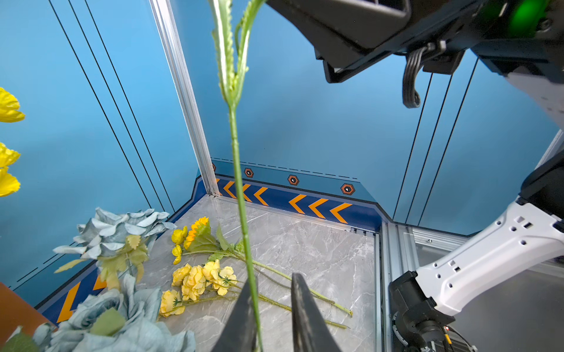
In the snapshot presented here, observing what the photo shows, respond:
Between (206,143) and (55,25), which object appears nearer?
(55,25)

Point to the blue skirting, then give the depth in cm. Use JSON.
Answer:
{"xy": [367, 217], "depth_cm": 68.8}

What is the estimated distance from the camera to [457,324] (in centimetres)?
42.8

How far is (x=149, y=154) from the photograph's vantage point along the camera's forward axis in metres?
0.665

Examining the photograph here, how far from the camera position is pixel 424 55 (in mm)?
138

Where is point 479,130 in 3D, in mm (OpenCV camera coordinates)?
(472, -92, 457)

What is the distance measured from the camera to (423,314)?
32.9 centimetres

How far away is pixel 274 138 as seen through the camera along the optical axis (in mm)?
693

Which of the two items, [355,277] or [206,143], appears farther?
[206,143]

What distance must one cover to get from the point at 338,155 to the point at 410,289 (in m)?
0.370

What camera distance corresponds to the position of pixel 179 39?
0.655 meters

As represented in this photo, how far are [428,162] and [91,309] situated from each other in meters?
0.700

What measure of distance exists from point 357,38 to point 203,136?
79.7cm

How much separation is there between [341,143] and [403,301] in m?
0.392

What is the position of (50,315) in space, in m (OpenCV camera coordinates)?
(-0.552, 0.329, 0.481)

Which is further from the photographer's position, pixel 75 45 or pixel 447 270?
pixel 75 45

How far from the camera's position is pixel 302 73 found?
1.816ft

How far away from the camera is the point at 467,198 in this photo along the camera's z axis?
537 mm
